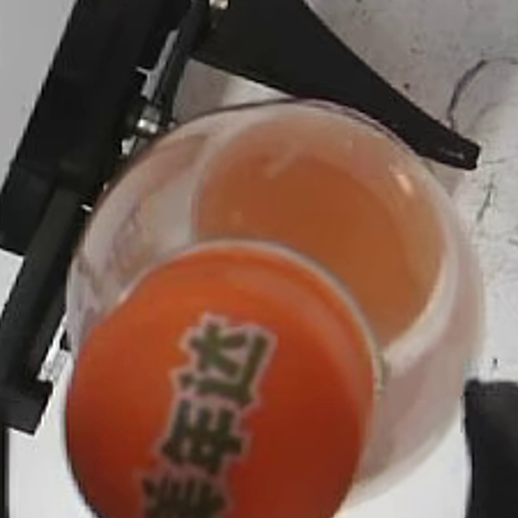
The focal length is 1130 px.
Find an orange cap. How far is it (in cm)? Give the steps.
Location: (224, 387)
Edges: (119, 303), (331, 515)
Size in the image = √((331 - 119)² + (515 - 303)²) = 300 px
Actual size ≈ 2.8 cm
Depth = focal length · actual size / size in the image = 1130 · 2.8 / 300 = 10.5 cm
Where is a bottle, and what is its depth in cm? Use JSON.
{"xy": [275, 284], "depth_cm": 10.6}
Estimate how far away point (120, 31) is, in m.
0.237
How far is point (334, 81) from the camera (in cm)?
25.7
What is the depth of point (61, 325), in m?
0.265
